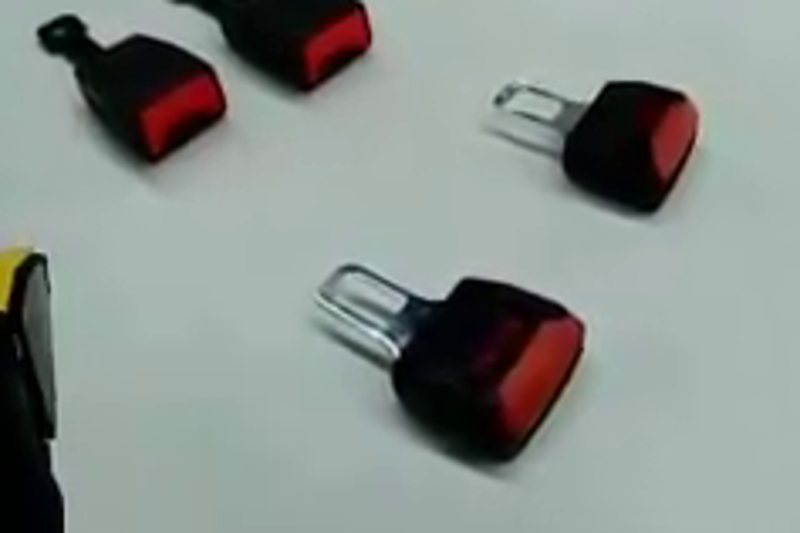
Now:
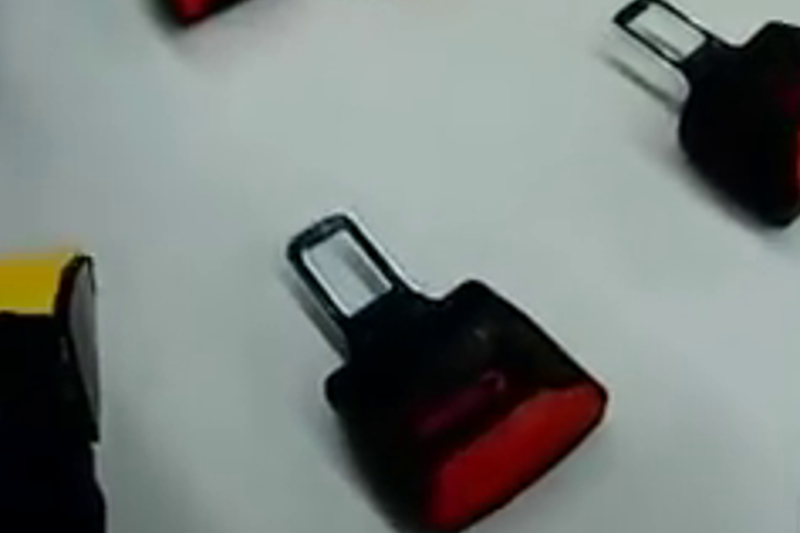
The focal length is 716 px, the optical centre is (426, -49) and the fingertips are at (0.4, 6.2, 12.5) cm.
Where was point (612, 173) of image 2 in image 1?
[520, 203]
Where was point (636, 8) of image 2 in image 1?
[507, 93]
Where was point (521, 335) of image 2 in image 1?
[520, 298]
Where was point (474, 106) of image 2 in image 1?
[408, 180]
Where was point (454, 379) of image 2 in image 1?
[488, 330]
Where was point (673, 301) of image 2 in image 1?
[597, 272]
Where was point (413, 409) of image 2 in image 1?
[468, 354]
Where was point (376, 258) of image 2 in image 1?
[388, 284]
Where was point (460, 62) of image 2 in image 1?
[386, 153]
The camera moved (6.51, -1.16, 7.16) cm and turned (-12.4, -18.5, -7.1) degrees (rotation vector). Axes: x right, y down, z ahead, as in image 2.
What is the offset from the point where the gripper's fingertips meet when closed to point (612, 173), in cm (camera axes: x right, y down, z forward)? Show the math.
Same point in image 1: (520, 203)
Lens distortion: large, but it mostly cancels out here
Without the rotation = (520, 203) rotated by (12.4, 18.5, 7.1) degrees = (737, 77)
Parallax in x = 737 - 612 = 125 px
Pixels from centre = 737 - 426 = 311 px
Depth = (focal length * move right - pixels from centre * move ahead) / parallax = (716 * 6.51 - 311 * 7.16) / 125 = (4661.16 - 2226.76) / 125 = 2434.4 / 125 = 19.5 cm
Right of the camera: about 5.4 cm
Down from the camera: about 6.4 cm
Offset = (right, down, depth) - fingertips = (5.4, 6.4, 19.5) - (0.4, 6.2, 12.5) = (5.0, 0.2, 7.0) cm
Between the fingers? no
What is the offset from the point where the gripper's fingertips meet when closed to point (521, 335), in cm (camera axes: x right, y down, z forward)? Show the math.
Same point in image 1: (520, 298)
Lens distortion: large, but it mostly cancels out here
Without the rotation = (520, 298) rotated by (12.4, 18.5, 7.1) degrees = (720, 166)
Parallax in x = 720 - 521 = 199 px
Pixels from centre = 720 - 426 = 294 px
Depth = (focal length * move right - pixels from centre * move ahead) / parallax = (716 * 6.51 - 294 * 7.16) / 199 = (4661.16 - 2105.04) / 199 = 2556.12 / 199 = 12.8 cm
Right of the camera: about 1.9 cm
Down from the camera: about 7.7 cm
Offset = (right, down, depth) - fingertips = (1.9, 7.7, 12.8) - (0.4, 6.2, 12.5) = (1.5, 1.5, 0.3) cm
Between the fingers? maybe
